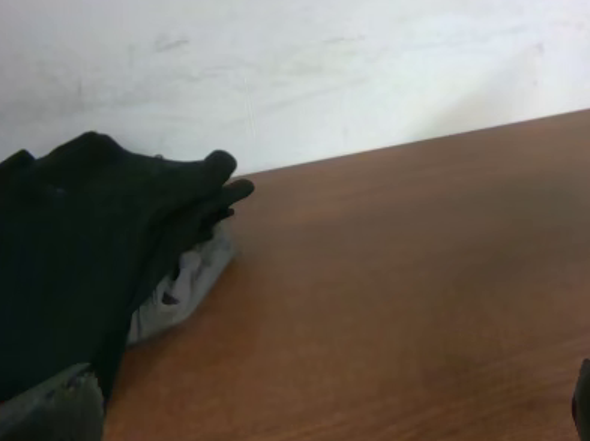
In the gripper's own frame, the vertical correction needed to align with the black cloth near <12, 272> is 110 mm down.
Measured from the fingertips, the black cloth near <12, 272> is 329 mm away.
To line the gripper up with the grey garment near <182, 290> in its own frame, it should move 123 mm to the left and 144 mm down.
